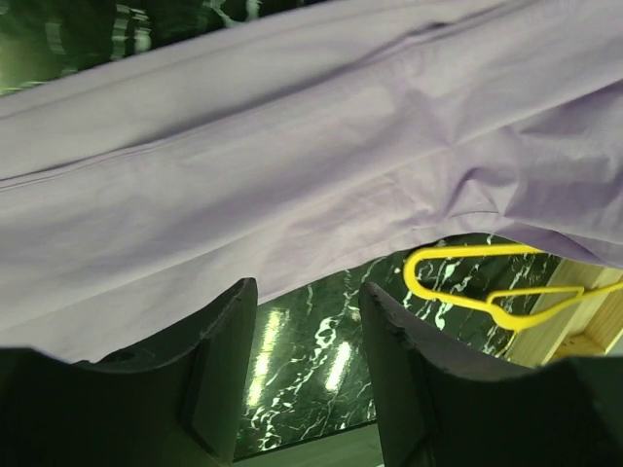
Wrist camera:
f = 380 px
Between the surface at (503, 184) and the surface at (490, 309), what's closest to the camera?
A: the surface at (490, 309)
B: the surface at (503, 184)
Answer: B: the surface at (503, 184)
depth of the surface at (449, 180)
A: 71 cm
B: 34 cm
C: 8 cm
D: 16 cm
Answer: B: 34 cm
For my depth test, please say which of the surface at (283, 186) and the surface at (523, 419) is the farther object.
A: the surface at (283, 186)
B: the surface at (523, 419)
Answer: A: the surface at (283, 186)
